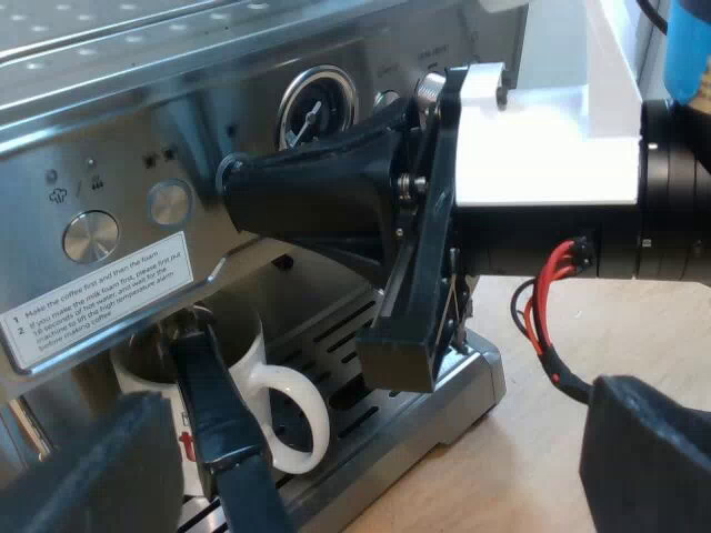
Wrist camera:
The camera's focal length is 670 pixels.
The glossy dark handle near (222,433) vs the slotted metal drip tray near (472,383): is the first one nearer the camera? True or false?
true
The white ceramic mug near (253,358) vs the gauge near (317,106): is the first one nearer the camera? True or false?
false
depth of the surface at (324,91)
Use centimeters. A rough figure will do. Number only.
28
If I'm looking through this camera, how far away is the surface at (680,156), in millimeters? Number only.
194
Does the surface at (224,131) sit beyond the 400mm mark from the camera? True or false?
false
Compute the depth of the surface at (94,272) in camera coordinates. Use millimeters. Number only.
233
